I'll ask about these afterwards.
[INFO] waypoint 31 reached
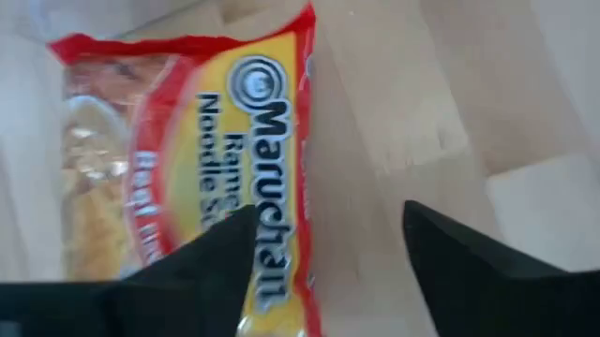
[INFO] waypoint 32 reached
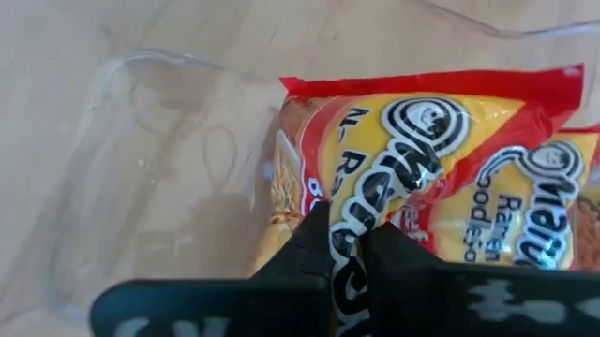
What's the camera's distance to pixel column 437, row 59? 22.4 centimeters
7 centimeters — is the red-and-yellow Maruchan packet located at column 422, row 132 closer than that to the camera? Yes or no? no
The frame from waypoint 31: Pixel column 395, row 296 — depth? 13.9 centimeters
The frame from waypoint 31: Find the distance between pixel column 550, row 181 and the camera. 13.4 centimeters
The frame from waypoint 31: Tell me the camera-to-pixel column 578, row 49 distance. 13.7 centimeters
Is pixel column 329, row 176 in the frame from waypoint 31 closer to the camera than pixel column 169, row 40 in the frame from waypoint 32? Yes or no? yes
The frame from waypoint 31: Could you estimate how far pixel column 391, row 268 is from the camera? 14.0 centimeters
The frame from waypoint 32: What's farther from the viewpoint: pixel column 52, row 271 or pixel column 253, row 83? pixel column 253, row 83
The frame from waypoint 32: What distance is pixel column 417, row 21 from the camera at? 22.5 centimeters
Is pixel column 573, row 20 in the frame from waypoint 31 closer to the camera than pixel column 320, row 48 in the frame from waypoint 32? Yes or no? yes
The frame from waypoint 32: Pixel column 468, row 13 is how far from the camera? 24.1 centimeters
